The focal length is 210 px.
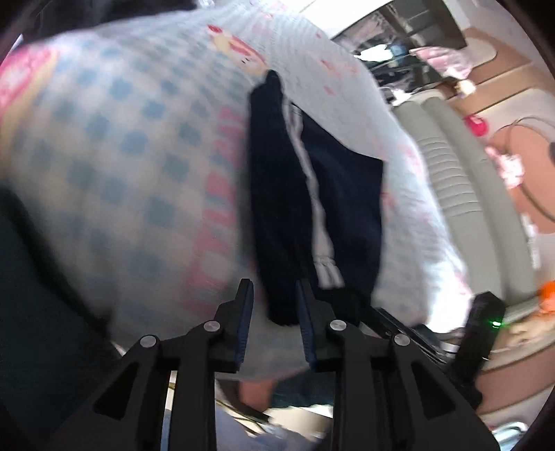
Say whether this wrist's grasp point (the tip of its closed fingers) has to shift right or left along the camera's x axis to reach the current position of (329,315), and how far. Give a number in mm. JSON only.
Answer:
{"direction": "right", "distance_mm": 26}

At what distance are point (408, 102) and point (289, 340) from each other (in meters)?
1.74

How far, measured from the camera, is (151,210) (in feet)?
0.33

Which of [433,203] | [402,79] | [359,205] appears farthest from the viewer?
[402,79]

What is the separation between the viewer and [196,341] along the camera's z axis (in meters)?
0.07

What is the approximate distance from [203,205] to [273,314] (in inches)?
3.35

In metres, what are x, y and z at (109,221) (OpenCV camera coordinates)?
(-0.082, -0.005, 0.085)

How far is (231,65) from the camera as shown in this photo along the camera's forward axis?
0.21 meters

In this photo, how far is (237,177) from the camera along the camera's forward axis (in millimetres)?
151

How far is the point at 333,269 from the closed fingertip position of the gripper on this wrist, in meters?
0.05

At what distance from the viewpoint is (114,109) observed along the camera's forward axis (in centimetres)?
8.8

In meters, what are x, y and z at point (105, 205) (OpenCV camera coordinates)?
(-0.085, -0.013, 0.085)

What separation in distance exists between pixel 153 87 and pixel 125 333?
0.16 metres

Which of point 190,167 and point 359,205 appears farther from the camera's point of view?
point 359,205

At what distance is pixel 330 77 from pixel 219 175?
0.68 m

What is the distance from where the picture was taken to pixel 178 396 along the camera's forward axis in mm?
42

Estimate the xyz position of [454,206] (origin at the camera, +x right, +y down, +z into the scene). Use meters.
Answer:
(0.859, -0.113, 0.730)

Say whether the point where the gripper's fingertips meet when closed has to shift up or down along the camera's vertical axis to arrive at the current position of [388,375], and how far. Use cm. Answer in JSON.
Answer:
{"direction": "down", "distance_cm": 1.9}

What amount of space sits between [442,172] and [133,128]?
122.8 centimetres

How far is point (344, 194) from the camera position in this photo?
216 mm

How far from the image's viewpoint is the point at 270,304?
0.455 ft

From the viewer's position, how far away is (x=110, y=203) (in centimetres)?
8.7

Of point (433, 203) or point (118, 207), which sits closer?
point (118, 207)

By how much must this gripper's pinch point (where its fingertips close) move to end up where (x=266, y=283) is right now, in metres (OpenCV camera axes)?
(-0.003, 0.000, 0.008)

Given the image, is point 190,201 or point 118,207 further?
point 190,201

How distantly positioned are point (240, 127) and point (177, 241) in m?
0.12

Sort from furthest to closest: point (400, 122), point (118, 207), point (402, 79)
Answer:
point (402, 79)
point (400, 122)
point (118, 207)
